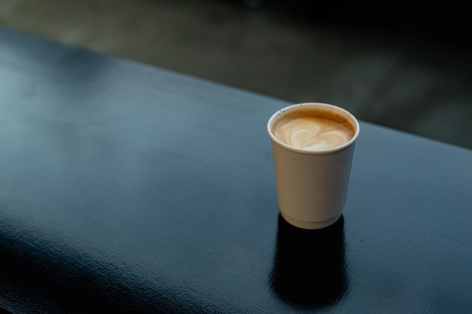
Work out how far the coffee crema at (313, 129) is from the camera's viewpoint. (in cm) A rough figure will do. 77 cm.
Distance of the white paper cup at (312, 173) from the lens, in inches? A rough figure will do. 29 in.
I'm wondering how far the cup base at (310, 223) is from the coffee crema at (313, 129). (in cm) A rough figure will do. 8 cm.
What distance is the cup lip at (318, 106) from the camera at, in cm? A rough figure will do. 79 cm.
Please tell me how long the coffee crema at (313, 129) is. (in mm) 73 mm.
